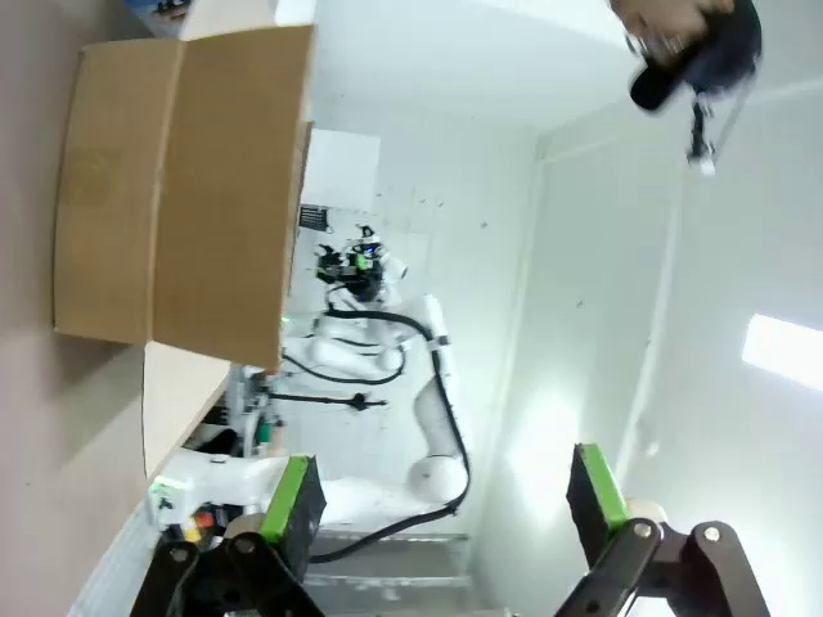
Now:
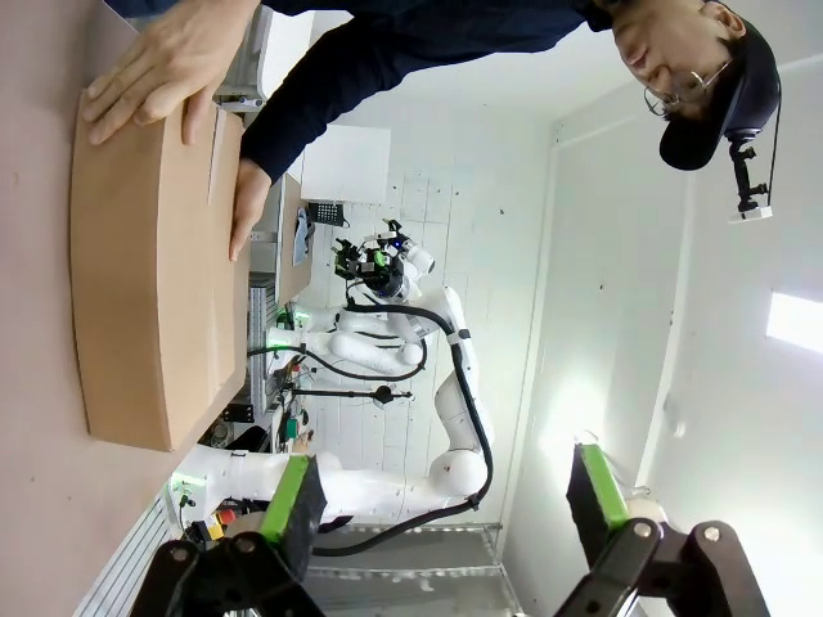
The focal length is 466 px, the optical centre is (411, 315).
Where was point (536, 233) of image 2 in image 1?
[517, 248]
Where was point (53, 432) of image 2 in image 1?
[48, 433]
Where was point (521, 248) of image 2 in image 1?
[501, 262]
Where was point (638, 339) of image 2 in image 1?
[614, 358]
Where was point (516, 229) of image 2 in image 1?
[497, 243]
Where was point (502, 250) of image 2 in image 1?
[482, 263]
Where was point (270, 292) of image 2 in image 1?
hidden
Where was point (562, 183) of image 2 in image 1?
[545, 200]
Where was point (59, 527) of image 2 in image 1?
[51, 531]
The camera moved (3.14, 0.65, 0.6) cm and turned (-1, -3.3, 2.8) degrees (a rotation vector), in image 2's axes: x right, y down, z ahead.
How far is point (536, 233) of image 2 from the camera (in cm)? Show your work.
Match in image 1: (517, 248)
Lens distortion: small
With the camera's turn undone = (517, 248) rotated by (1, 3.3, -2.8) degrees = (542, 233)
Parallax in x = 542 - 536 = 6 px, too small to triangulate
Depth by eye ~ 334.9 cm
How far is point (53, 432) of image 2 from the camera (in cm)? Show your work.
Match in image 1: (48, 433)
Lens distortion: too large to triangulate
Depth by eye ~ 33.0 cm
